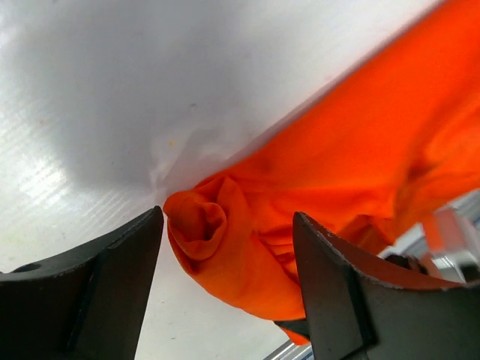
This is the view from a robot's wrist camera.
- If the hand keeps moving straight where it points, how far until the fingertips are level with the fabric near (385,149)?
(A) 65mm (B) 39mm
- A
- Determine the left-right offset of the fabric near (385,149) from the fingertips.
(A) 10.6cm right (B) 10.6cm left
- A
